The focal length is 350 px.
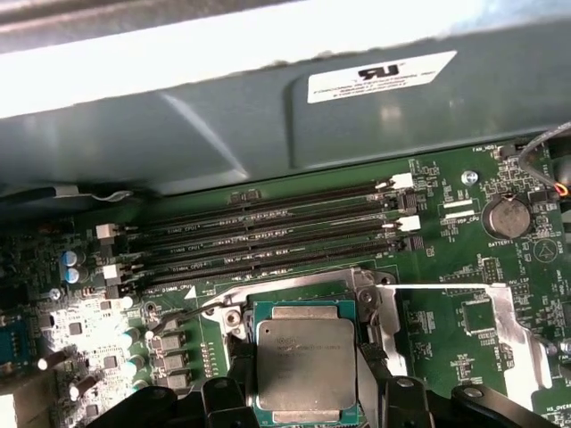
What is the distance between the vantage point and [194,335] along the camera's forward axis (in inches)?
7.38

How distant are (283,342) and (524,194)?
0.146 m

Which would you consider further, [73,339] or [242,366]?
[73,339]

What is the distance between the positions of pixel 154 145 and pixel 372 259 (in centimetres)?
12.3

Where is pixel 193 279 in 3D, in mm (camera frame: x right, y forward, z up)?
(-49, 187, -32)

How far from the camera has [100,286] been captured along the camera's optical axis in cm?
19.0

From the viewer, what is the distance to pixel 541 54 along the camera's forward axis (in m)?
0.079

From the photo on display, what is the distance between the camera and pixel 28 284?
0.191m

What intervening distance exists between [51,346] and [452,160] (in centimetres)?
23.8

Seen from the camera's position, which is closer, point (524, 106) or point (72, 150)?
point (72, 150)

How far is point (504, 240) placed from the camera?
0.182m

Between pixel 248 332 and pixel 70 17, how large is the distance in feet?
0.533

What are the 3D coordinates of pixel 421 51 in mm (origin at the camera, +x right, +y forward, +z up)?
(26, 66, 32)

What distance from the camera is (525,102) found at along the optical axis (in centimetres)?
12.1

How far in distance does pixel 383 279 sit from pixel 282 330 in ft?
0.214

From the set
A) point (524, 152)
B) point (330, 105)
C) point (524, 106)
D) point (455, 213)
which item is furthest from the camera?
point (455, 213)

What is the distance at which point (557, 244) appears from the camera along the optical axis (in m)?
0.182

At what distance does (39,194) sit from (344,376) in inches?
5.68

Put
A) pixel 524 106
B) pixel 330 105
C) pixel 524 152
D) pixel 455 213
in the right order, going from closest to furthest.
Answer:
pixel 330 105 → pixel 524 106 → pixel 524 152 → pixel 455 213

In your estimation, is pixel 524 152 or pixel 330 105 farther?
pixel 524 152

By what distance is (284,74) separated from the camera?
67mm

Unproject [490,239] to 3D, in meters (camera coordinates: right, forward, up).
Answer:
(0.107, 0.183, -0.011)

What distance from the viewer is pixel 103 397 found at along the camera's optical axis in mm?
189
